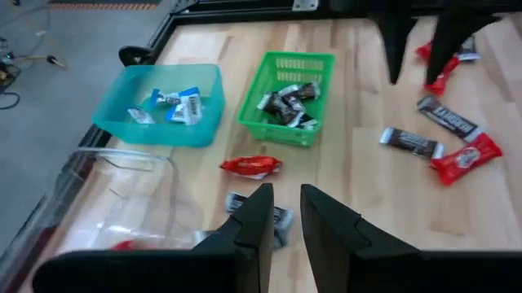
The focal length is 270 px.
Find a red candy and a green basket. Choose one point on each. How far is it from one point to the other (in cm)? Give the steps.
Red candy: at (453, 165), depth ≈ 32.4 cm
Green basket: at (287, 68), depth ≈ 44.2 cm
Offset in the image plane ≈ 25.0 cm
Depth offset = 44.2 - 32.4 = 11.8 cm
Distance = √(offset in the image plane² + depth offset²) = √(25.0² + 11.8²) = 27.6 cm
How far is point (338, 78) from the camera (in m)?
0.45
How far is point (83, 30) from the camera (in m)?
2.50
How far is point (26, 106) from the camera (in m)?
2.00
